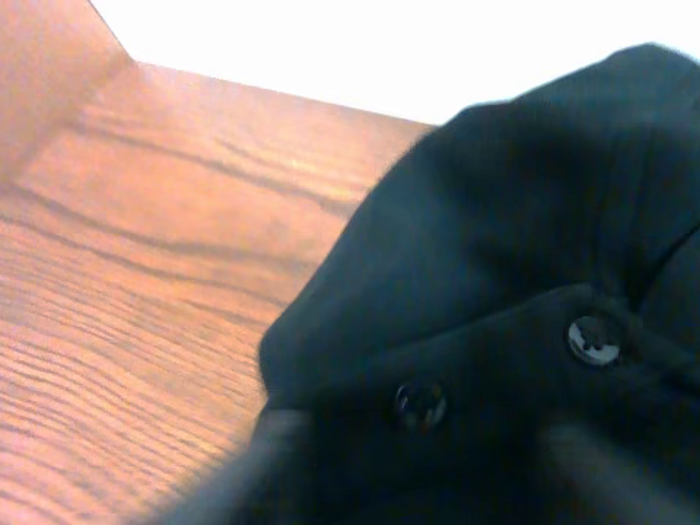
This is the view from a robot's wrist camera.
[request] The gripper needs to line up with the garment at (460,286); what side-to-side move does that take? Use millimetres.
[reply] right 13 mm
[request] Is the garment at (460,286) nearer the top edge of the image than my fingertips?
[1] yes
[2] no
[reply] 1
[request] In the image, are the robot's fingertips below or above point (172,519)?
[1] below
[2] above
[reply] 2
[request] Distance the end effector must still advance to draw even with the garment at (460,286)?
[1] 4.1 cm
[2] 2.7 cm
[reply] 1
